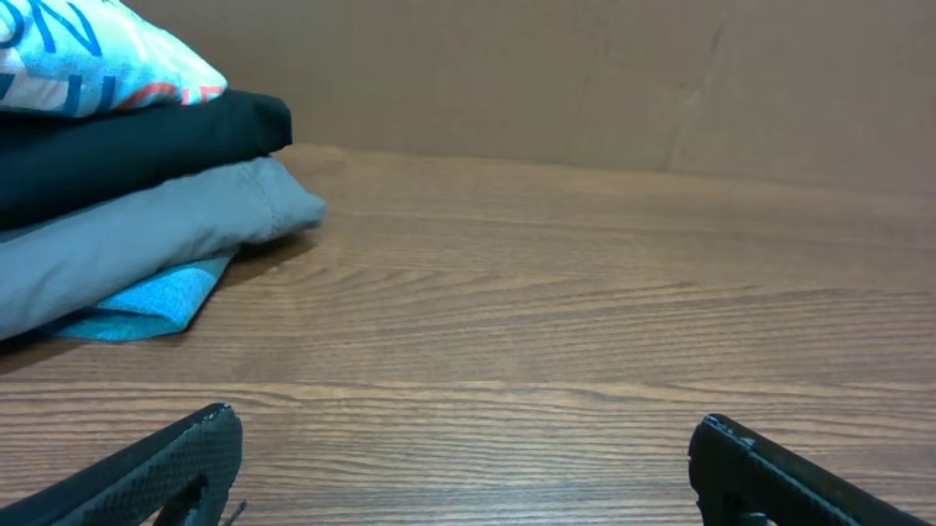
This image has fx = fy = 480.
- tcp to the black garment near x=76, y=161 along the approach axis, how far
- The black garment near x=76, y=161: 21.1 centimeters.
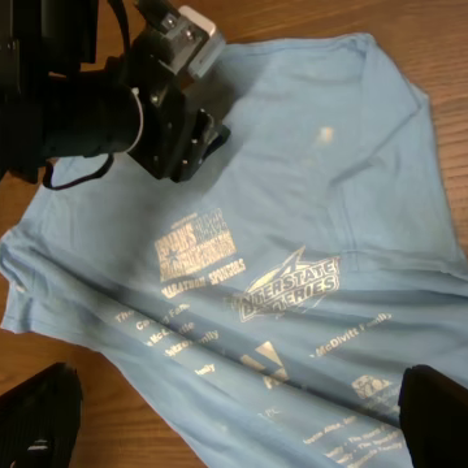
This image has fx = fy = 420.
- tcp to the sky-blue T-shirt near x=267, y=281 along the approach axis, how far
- The sky-blue T-shirt near x=267, y=281: 28.9 centimeters.
